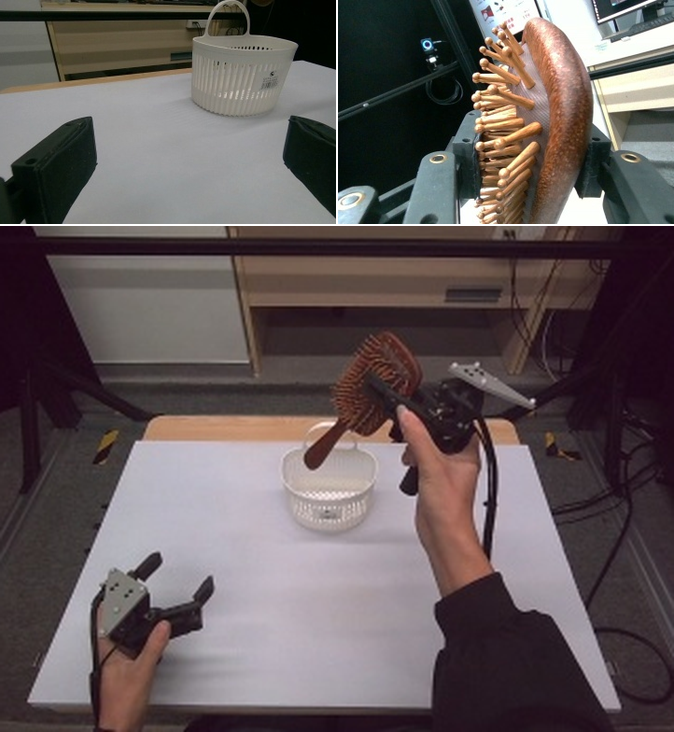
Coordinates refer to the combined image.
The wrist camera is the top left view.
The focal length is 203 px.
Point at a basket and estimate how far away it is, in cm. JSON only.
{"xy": [242, 78], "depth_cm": 27.1}
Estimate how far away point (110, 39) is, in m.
1.339
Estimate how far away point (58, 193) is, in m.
0.064
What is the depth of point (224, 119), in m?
0.301
